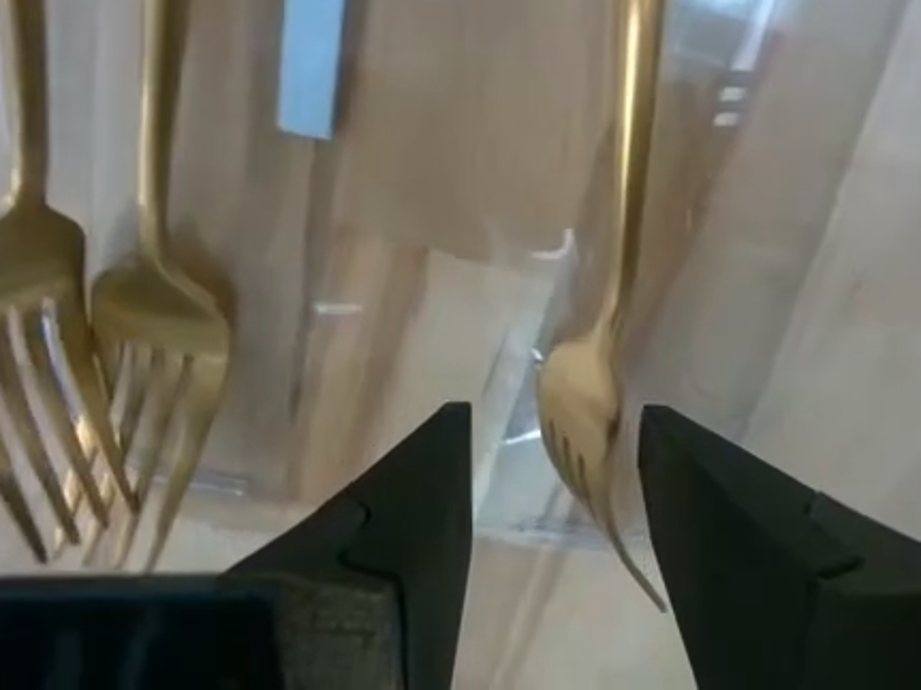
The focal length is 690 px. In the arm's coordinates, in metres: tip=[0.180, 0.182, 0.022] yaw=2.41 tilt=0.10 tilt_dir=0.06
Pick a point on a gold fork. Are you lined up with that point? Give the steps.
Gold fork: at (580, 385)
Spot straight below the gripper: (558, 348)
Offset right in the image ≈ 0.005 m
Offset up in the image ≈ -0.007 m
Image right, in the arm's axes = (cos(yaw), sin(yaw)) = (cos(2.41), sin(2.41)) = (-0.744, 0.668)
Image up, in the arm's axes = (-sin(yaw), cos(yaw)) = (-0.668, -0.744)
Move = offset right * image right + offset up * image up = 0.005 * (-0.744, 0.668) + (-0.007) * (-0.668, -0.744) = (0.001, 0.009) m
New position = tip + move = (0.180, 0.182) + (0.001, 0.009) = (0.181, 0.191) m
Length of the move = sqrt(0.001^2 + 0.009^2) = 0.009 m
Lined up (within 0.02 m)? 0.009 < 0.02, so yes
